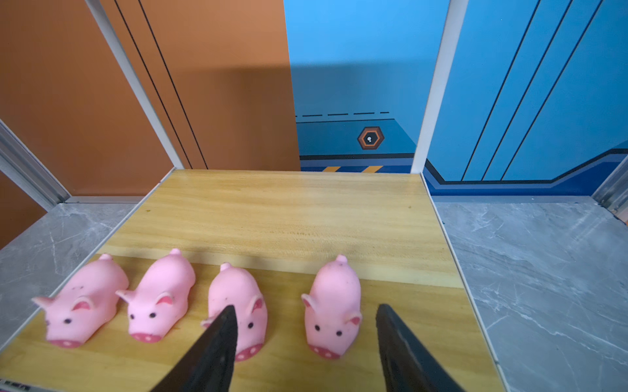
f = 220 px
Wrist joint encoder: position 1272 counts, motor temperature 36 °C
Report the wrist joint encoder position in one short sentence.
The wrist joint encoder position is 1272 counts.
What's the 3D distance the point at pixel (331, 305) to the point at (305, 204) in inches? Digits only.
4.2
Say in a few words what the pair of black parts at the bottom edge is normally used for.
Gripping and picking up objects
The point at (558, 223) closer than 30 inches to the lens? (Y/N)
Y.
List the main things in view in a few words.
Toy pigs, wooden board, gripper fingers, coloured panels, grey floor
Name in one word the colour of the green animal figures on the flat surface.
Pink
